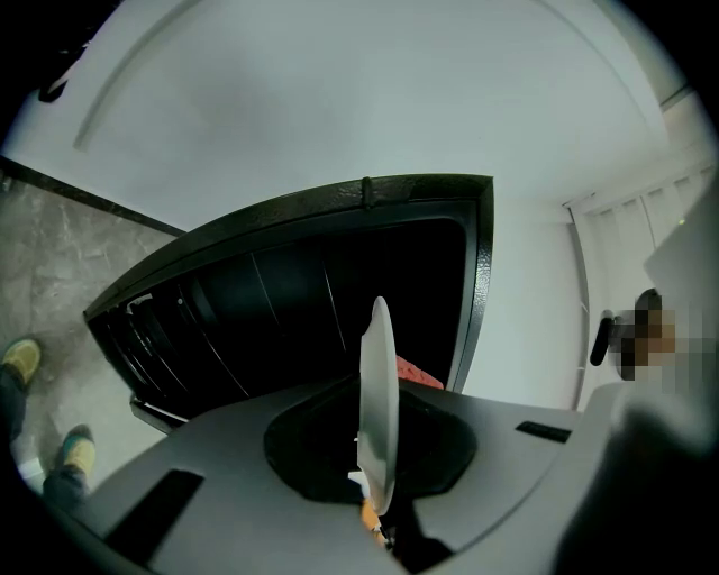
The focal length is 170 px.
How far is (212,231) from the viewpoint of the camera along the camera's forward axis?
0.113 meters

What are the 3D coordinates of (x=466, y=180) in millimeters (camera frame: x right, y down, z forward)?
(84, -86, 110)

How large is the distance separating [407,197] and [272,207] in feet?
0.327

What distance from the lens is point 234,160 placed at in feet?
1.169

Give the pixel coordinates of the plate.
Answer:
[376, 393]

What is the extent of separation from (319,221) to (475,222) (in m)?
0.127

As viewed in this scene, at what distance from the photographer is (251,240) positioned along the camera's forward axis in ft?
0.396

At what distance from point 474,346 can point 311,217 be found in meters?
0.220

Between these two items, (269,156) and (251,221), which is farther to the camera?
(269,156)

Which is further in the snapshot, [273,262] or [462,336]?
[273,262]

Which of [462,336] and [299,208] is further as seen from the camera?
[462,336]

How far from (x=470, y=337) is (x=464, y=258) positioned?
3.75 inches

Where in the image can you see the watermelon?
[420,374]

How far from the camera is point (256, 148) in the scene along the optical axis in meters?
0.350

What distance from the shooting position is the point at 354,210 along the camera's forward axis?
11.6 centimetres

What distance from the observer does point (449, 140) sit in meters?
0.419

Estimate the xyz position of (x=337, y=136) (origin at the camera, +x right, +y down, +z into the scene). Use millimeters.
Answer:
(-69, -425, 381)

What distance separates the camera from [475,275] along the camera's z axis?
140 millimetres

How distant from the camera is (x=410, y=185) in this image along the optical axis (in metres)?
0.110
